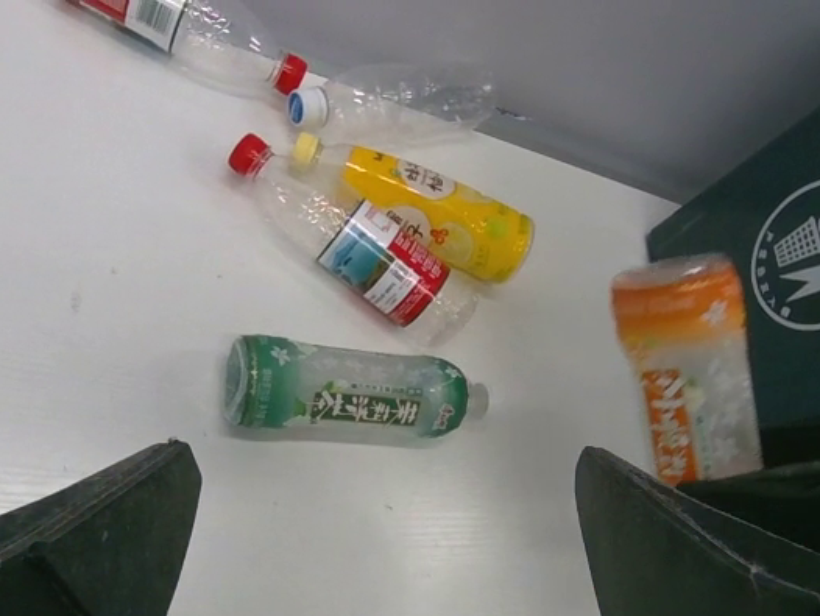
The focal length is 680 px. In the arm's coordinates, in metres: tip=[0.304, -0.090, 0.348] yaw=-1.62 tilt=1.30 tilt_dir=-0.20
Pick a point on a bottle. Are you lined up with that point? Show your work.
Bottle: pixel (348, 234)
Going straight down, the gripper lands at: (150, 576)
Error right in the image ≈ 0.103 m
Error up in the image ≈ 0.254 m
Image right, in the arm's axes = (cos(yaw), sin(yaw)) = (cos(-1.62), sin(-1.62)) = (-0.049, -0.999)
Image up, in the arm's axes = (-sin(yaw), cos(yaw)) = (0.999, -0.049)
Move = error right · image right + error up · image up = 0.103 · (-0.049, -0.999) + 0.254 · (0.999, -0.049) = (0.249, -0.115) m
New position = tip + move = (0.304, -0.090) + (0.249, -0.115) = (0.553, -0.205) m
Distance to move = √(0.249² + (-0.115)²) = 0.274 m
Lined up (within 0.02 m)? 0.274 ≥ 0.02, so no
